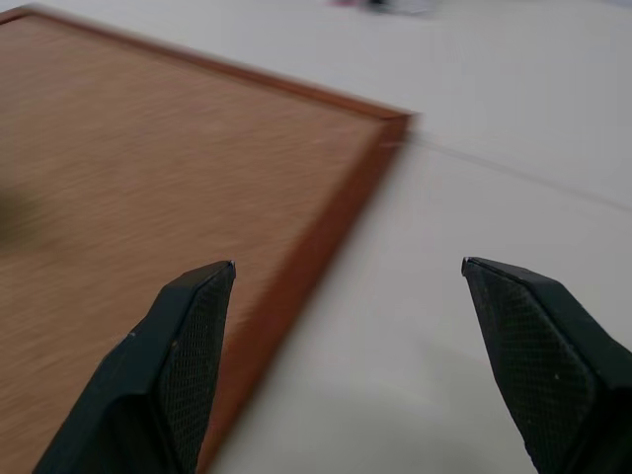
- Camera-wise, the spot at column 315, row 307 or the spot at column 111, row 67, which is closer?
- the spot at column 315, row 307
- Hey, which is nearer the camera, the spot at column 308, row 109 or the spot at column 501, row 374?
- the spot at column 501, row 374
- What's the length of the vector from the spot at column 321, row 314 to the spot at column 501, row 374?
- 95 millimeters
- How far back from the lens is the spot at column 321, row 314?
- 172 millimeters
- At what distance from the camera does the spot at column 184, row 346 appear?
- 67 millimeters
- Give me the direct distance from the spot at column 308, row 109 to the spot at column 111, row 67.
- 166 millimeters
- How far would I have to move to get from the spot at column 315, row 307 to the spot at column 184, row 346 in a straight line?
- 111 millimeters
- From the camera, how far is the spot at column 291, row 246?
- 186 millimeters
